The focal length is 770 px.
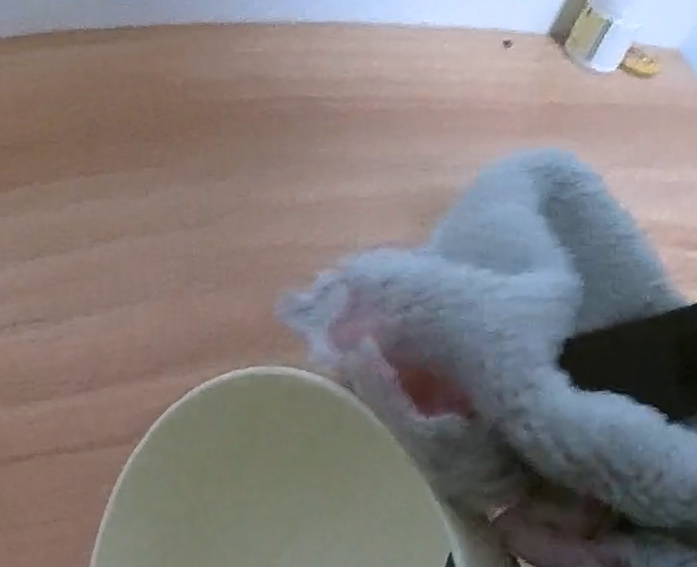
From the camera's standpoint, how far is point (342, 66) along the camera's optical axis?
588mm

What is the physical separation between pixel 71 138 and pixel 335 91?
7.77 inches

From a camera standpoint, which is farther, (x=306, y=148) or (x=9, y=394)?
(x=306, y=148)

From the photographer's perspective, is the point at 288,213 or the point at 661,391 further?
the point at 288,213

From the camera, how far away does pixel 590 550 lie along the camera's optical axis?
0.324 feet

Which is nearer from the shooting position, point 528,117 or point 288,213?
point 288,213

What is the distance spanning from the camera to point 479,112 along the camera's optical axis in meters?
0.586

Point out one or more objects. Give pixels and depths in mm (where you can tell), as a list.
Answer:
- cloth [614, 404]
- white jar [608, 11]: 611 mm
- pale cream bowl [266, 496]

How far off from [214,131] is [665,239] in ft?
1.086

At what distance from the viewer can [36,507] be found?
12.27 inches

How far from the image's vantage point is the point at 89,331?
379 mm

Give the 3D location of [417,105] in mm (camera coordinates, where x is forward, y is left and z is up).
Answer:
(571, -49, 135)

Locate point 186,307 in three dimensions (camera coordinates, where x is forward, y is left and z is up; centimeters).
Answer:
(40.3, 8.6, -1.2)

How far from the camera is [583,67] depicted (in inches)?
26.61

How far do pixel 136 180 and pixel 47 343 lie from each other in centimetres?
13.0

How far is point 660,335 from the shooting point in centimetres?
10.6

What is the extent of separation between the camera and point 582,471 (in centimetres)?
9.6

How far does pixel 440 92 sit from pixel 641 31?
210mm
